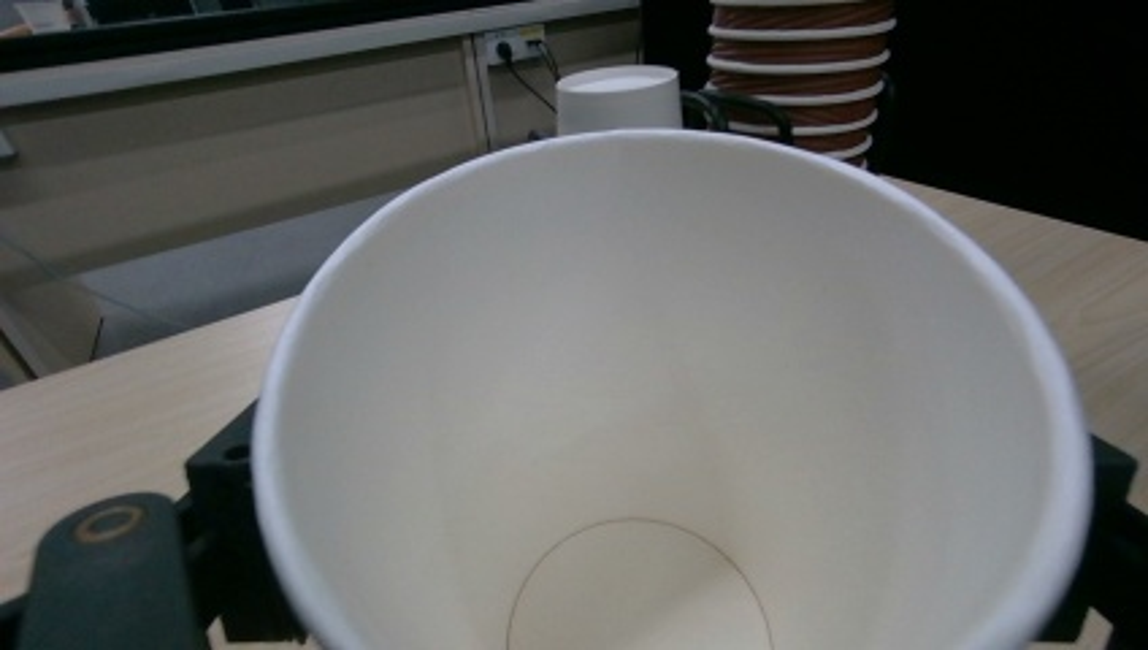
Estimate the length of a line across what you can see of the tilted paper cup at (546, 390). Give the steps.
Physical span ≈ 8.6 cm
Edge pixels: (263, 390), (1073, 390)
Apparent span = 1073 - 263 = 810 px
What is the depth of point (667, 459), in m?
0.131
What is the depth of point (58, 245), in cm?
129.0
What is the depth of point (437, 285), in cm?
9.3
